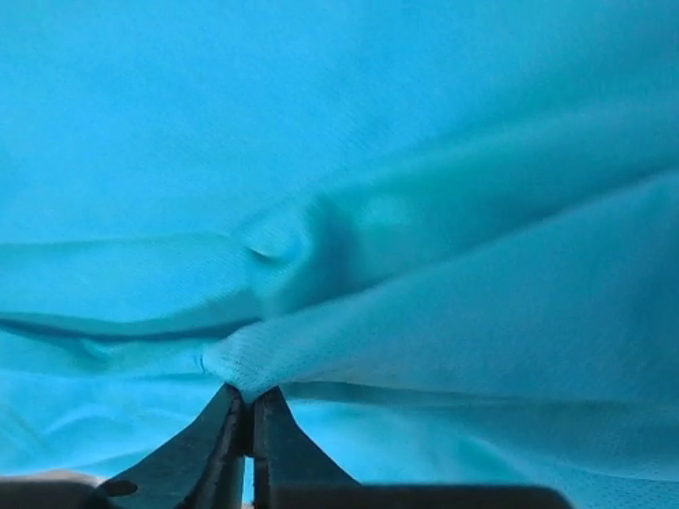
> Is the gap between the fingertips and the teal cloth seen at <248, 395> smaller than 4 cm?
yes
